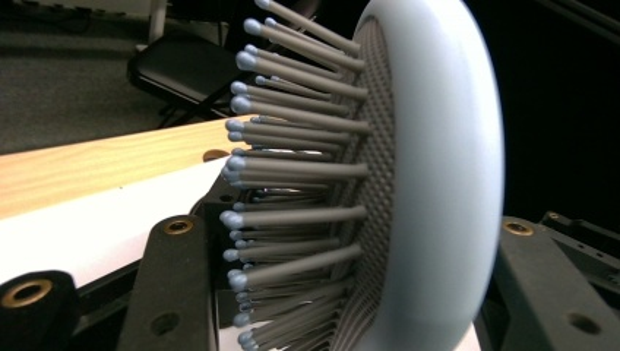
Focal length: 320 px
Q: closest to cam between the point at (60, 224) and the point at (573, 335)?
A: the point at (573, 335)
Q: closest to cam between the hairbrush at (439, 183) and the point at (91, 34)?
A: the hairbrush at (439, 183)
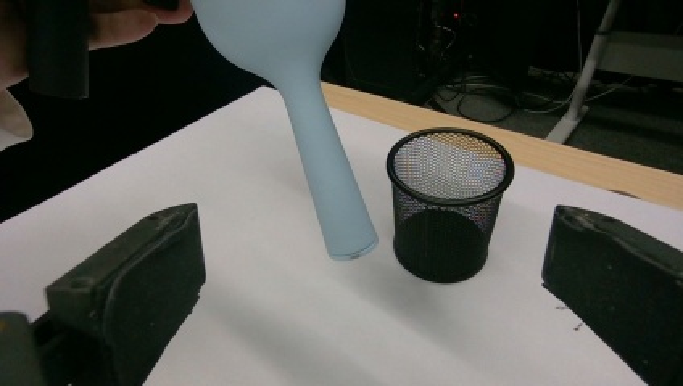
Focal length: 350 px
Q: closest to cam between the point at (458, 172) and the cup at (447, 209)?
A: the cup at (447, 209)
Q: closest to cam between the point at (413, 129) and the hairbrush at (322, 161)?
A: the hairbrush at (322, 161)
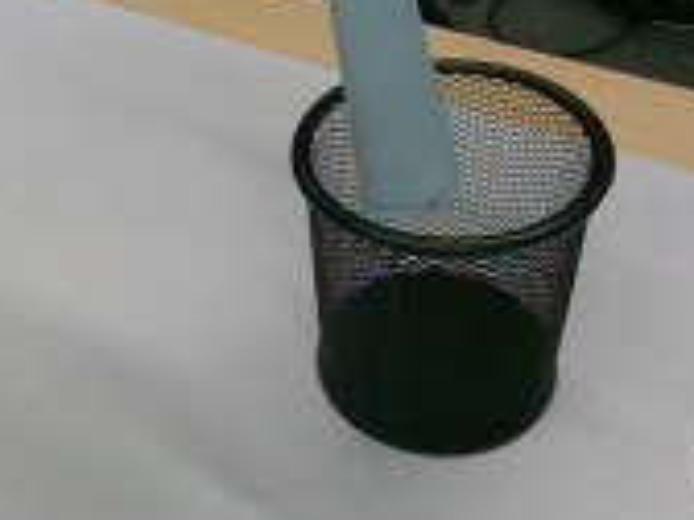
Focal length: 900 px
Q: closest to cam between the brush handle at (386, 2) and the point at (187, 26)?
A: the brush handle at (386, 2)
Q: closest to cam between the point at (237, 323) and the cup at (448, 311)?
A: the cup at (448, 311)
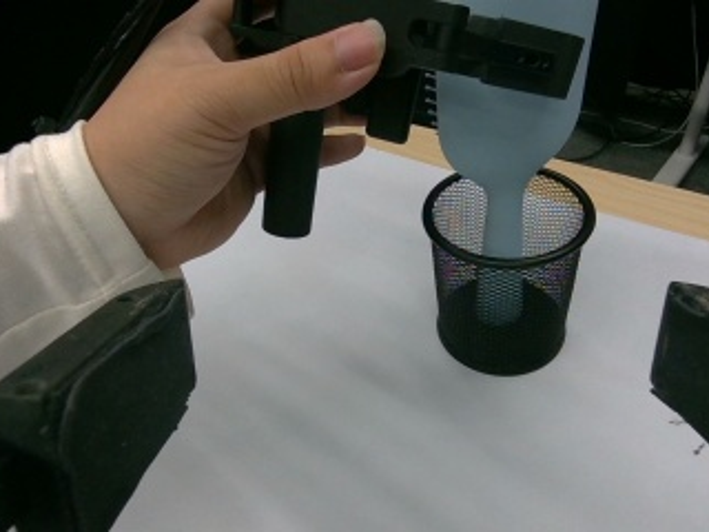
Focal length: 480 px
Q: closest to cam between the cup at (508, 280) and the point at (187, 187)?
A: the point at (187, 187)
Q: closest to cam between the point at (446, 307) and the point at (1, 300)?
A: the point at (1, 300)
